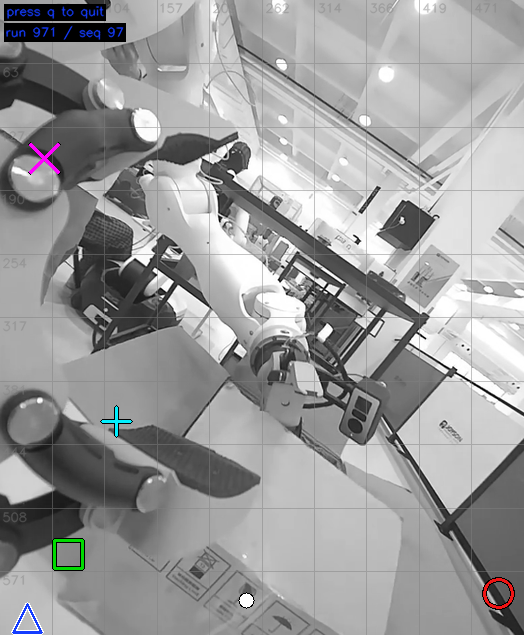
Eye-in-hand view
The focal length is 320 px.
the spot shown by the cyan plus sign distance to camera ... 30 centimetres
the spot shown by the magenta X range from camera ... 6 centimetres
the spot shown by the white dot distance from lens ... 25 centimetres
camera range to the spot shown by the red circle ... 180 centimetres
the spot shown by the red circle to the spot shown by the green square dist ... 266 centimetres
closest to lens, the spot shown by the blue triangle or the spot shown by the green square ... the spot shown by the blue triangle
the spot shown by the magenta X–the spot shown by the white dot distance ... 32 centimetres
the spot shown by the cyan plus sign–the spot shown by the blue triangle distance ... 18 centimetres
